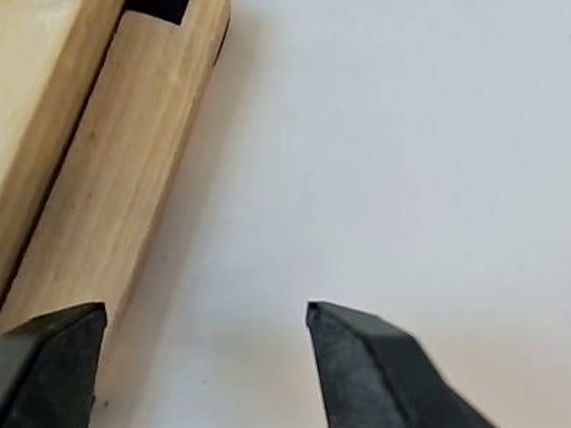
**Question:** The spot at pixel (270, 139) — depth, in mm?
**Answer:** 145

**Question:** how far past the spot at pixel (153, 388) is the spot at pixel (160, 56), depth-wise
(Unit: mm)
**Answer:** 30

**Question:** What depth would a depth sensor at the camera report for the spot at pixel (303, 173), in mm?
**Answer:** 142

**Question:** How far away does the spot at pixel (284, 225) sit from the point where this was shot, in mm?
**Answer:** 134

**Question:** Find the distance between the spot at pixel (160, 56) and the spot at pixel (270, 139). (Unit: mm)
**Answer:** 41

